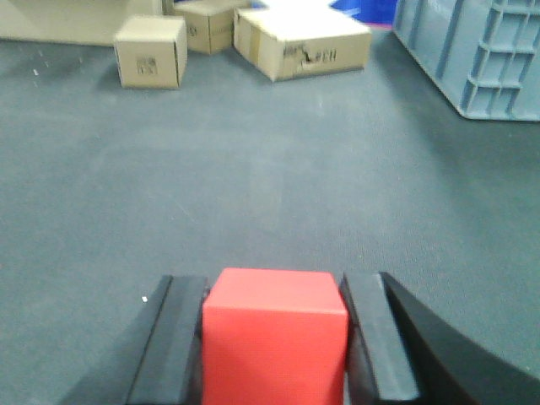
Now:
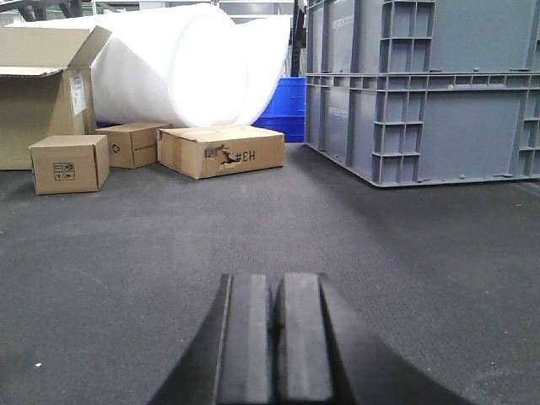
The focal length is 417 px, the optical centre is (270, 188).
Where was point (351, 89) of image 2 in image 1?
out of view
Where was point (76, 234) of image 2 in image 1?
[162, 147]
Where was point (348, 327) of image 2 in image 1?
on the gripper
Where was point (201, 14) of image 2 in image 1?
out of view
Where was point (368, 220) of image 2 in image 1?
[444, 165]
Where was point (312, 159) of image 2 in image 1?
[398, 57]
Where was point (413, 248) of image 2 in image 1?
[485, 211]
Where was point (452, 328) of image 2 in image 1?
[500, 320]
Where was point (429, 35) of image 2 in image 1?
out of view
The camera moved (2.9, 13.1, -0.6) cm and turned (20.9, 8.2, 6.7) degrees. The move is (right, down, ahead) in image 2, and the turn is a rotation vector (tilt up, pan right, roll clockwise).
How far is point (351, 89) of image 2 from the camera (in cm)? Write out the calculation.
Same point in image 1: out of view, so can't triangulate
Depth ≈ 94.4 cm
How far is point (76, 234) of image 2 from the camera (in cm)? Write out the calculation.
Same point in image 1: (162, 147)
Lens distortion: small
Corrected for the turn = (162, 147) rotated by (-20.9, -8.2, -6.7) degrees = (94, 322)
Parallax in y = 322 - 234 = 88 px
Pixels from centre = 322 - 188 = 134 px
Depth = (focal length × move down - pixels from centre × move ahead) / parallax = (417 × 13.1 - 134 × (-0.6)) / 88 = (5462.7 - (-80.4)) / 88 = 5543.1 / 88 = 63.0 cm
